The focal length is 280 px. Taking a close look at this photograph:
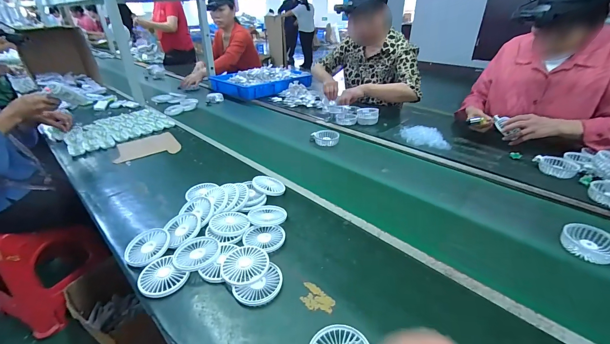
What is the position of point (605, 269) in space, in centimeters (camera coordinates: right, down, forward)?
(57.5, 18.6, 53.8)

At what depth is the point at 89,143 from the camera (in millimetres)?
1016

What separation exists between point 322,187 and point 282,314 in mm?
458

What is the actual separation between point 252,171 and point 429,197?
511 millimetres

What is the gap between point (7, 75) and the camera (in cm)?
185.8

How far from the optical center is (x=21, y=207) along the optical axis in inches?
39.81

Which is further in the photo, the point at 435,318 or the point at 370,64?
the point at 370,64

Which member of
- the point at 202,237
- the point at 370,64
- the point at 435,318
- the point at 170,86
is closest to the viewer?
the point at 435,318

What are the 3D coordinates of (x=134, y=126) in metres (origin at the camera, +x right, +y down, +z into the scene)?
(-0.675, -0.178, 1.114)

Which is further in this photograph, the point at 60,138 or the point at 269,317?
the point at 60,138

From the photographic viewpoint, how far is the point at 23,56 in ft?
5.095

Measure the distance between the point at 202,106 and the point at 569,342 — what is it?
4.831 feet

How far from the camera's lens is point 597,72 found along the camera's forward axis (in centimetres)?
82.4

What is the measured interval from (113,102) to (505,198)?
1.674m

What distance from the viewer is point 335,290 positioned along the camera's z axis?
0.498m

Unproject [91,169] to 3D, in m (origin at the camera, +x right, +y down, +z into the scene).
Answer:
(-0.676, -0.007, 0.891)

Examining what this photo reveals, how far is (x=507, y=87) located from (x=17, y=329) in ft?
6.816

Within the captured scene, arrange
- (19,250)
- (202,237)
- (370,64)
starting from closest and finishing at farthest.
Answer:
(202,237) < (19,250) < (370,64)

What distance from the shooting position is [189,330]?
0.448m

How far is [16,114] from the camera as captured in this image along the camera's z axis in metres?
0.915

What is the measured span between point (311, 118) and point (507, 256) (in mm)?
858

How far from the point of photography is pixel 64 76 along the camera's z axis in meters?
1.725

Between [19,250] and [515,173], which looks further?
[19,250]
